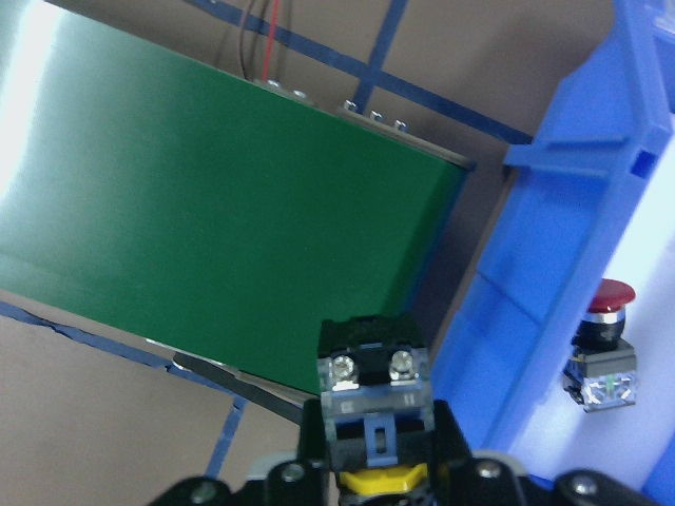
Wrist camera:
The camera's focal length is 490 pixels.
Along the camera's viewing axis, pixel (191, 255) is 26 centimeters out.
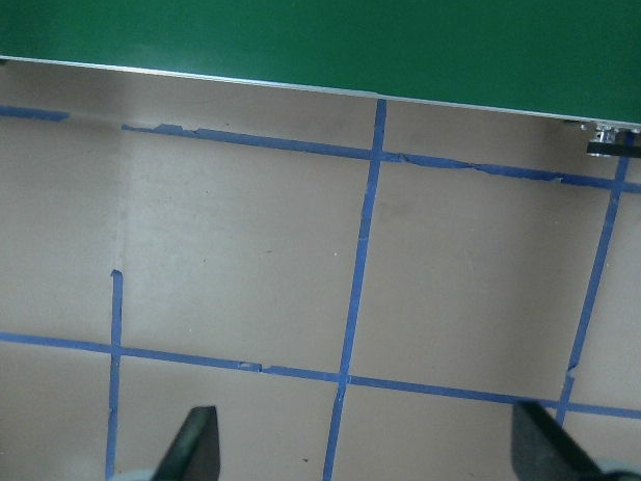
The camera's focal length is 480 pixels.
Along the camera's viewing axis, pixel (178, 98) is 47 centimeters out.
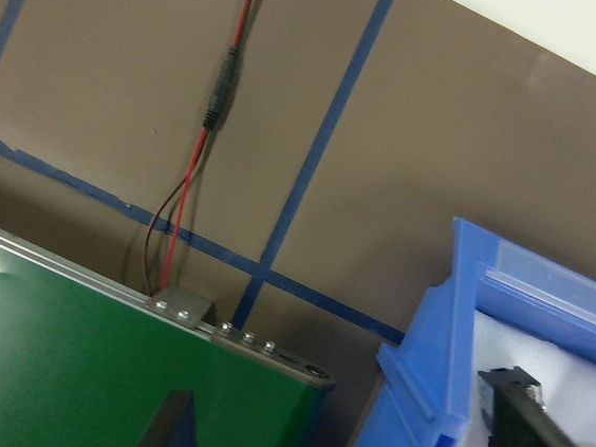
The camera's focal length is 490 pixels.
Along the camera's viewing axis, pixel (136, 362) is 29 centimeters out.
